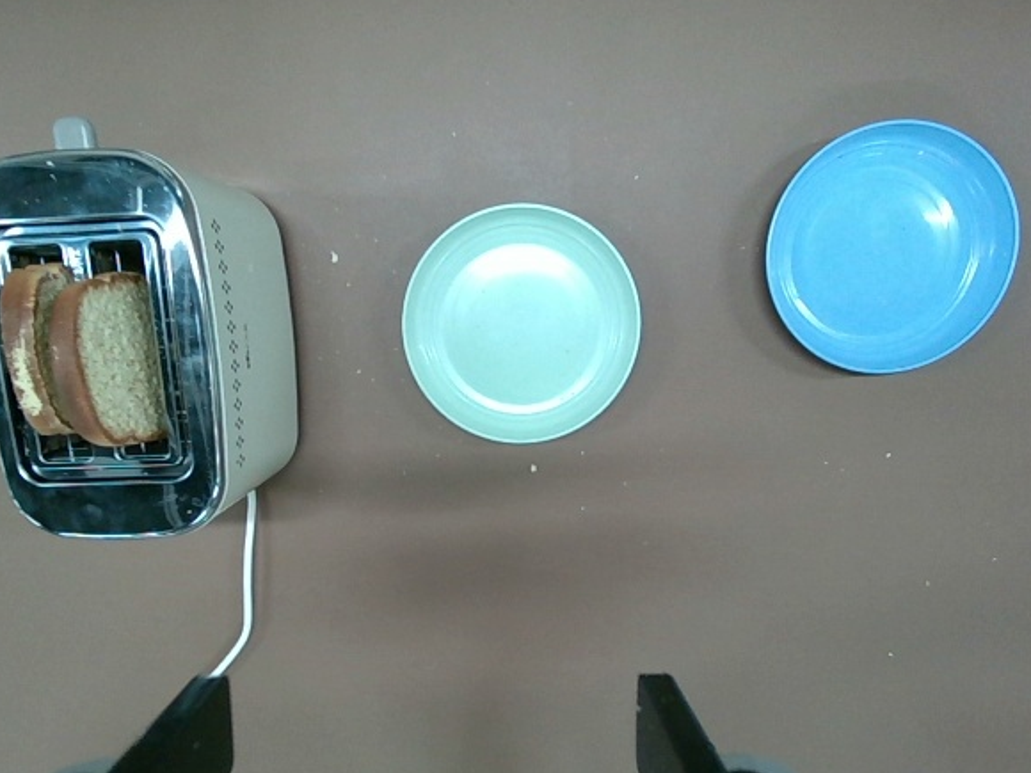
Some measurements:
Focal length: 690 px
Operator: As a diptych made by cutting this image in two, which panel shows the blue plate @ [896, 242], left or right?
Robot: Right.
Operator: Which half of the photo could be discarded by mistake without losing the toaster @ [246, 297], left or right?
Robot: Right.
